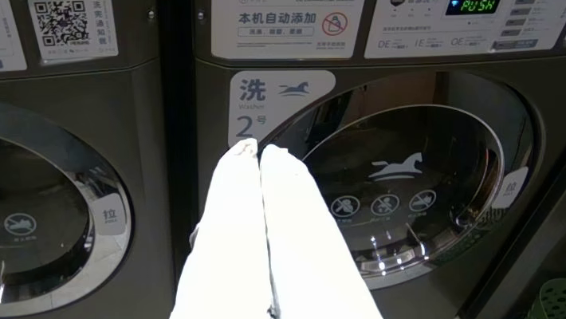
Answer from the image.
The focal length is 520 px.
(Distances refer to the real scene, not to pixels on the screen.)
direct distance the spot at pixel [457, 287]–the spot at pixel [442, 222]: 25.9cm
Euclidean the spot at pixel [520, 112]–the spot at pixel [76, 190]: 73.1cm
the spot at pixel [560, 242] / the spot at pixel [427, 211] distance: 33.0cm
the spot at pixel [457, 287] depth: 126.0cm
further back: the spot at pixel [560, 242] or the spot at pixel [520, 112]: the spot at pixel [560, 242]
range to the spot at pixel [141, 249]: 96.6cm
estimated depth of the spot at pixel [442, 222]: 108.6cm
